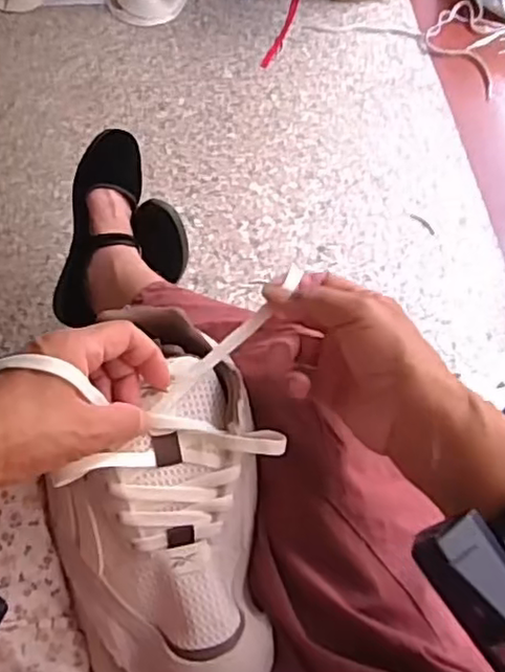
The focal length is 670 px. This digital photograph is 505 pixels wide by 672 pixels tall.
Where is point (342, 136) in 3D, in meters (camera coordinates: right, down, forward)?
(0.146, -0.332, 1.113)

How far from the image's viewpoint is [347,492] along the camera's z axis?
0.421 meters

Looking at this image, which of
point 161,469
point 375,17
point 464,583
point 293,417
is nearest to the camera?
point 464,583

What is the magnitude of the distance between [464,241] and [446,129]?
0.740ft

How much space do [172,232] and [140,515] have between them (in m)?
0.467

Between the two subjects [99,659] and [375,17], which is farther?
[375,17]

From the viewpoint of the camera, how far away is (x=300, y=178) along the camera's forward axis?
3.485ft

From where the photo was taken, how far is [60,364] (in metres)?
0.338

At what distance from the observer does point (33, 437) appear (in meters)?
0.317

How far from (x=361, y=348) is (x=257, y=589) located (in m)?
0.164

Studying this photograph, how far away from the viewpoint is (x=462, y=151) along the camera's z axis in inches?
43.93

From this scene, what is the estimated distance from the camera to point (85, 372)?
0.353m

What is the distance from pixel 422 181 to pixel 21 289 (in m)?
0.641

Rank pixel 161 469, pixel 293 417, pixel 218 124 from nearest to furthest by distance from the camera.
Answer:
1. pixel 161 469
2. pixel 293 417
3. pixel 218 124

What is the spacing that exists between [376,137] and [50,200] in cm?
54.1

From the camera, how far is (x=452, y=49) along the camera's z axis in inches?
48.83

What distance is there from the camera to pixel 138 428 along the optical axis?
1.247ft

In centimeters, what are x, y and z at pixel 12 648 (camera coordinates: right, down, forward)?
(-13.6, 17.5, 37.8)

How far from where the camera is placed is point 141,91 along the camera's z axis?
43.79 inches

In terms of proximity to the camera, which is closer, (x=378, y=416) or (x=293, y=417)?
(x=378, y=416)

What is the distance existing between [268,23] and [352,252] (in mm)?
516

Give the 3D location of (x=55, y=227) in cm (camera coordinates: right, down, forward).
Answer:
(-29.7, -16.3, 98.0)
